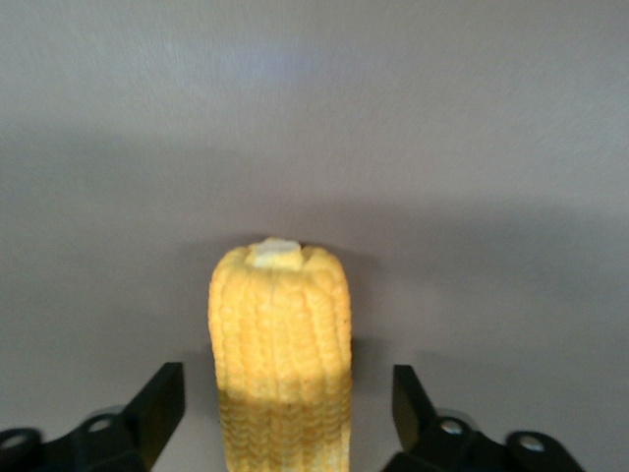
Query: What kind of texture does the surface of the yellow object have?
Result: It is covered in rows of small, bumpy kernels.
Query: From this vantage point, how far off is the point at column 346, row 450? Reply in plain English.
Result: The camera sees the point at column 346, row 450 at a depth of 14.4 cm.
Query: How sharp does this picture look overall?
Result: Somewhat soft and blurry
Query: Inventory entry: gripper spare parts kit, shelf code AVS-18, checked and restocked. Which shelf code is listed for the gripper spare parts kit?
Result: The shelf code listed is AVS-18.
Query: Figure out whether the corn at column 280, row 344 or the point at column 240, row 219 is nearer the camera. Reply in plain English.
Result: Checking the point at column 240, row 219 against the corn at column 280, row 344, the one with less depth is the corn at column 280, row 344.
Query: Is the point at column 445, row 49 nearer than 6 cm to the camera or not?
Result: No.
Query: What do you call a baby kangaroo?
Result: A joey
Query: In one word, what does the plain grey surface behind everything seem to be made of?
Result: Metal
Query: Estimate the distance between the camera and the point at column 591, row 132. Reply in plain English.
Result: The scene depth at the point at column 591, row 132 is 14.0 cm.
